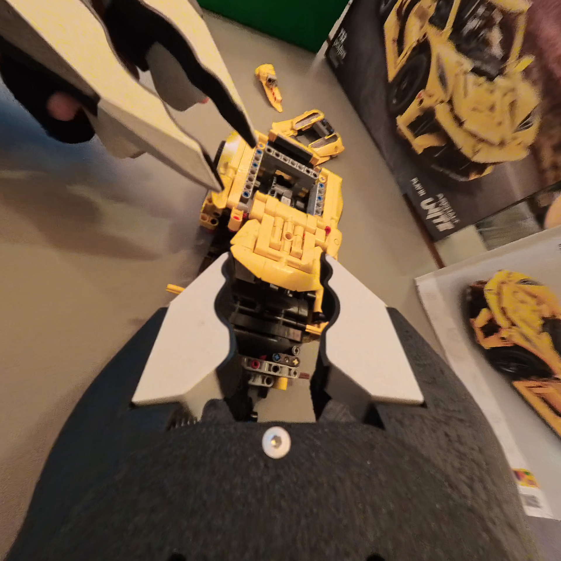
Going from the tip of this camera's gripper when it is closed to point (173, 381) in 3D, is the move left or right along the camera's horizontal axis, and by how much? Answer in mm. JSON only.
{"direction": "left", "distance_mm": 29}

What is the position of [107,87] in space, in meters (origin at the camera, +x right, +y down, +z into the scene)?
(-0.075, -0.084, 0.102)

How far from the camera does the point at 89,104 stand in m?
0.103

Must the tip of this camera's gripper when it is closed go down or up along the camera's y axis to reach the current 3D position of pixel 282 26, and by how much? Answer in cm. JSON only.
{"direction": "up", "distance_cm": 37.5}

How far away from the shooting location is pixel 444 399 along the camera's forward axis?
0.061 meters

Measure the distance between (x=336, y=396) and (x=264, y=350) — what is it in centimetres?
9.0

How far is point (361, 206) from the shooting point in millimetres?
321

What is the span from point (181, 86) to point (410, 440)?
21.1 cm

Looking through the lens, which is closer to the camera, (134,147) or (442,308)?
(134,147)

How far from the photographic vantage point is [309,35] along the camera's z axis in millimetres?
383

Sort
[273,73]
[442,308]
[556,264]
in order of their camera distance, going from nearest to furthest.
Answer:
[556,264]
[442,308]
[273,73]

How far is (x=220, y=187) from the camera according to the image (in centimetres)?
14.3

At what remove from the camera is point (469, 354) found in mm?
271

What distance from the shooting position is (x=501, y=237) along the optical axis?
1.961 m

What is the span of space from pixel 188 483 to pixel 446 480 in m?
0.049

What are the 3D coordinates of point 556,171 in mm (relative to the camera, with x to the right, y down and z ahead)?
(295, -117, 252)

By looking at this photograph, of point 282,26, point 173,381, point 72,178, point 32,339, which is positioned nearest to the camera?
point 173,381

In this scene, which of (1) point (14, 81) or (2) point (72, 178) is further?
(2) point (72, 178)

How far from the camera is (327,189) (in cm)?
21.9

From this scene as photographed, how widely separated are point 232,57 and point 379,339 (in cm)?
40.4

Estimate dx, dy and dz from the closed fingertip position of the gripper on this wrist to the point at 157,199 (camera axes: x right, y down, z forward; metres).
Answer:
(-0.105, -0.054, 0.049)

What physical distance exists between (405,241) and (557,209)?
0.142 meters

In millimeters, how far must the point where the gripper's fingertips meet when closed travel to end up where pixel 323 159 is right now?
224

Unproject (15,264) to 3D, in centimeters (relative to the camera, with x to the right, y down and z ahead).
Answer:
(-16.5, -1.0, 14.7)

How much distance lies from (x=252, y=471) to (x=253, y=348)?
0.110m

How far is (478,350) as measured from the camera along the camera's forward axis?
26.6 centimetres
